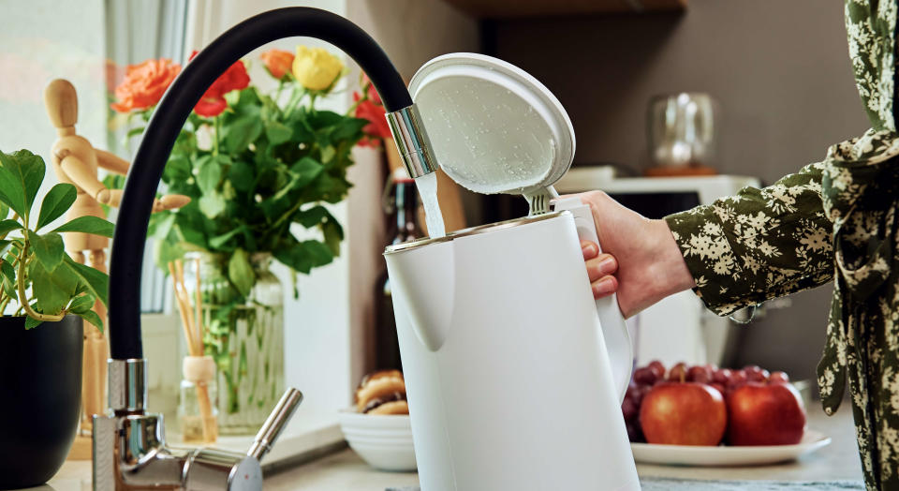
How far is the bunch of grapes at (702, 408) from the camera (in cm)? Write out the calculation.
Edge pixels: (621, 405), (804, 412)
Real span ≈ 23.5 cm
Span in the image = sqrt((804 - 621)^2 + (412 - 405)^2) = 183 px
Focal length ≈ 990 px
Distance from the camera = focal length * real span / span in the image = 990 * 23.5 / 183 = 127.1 cm
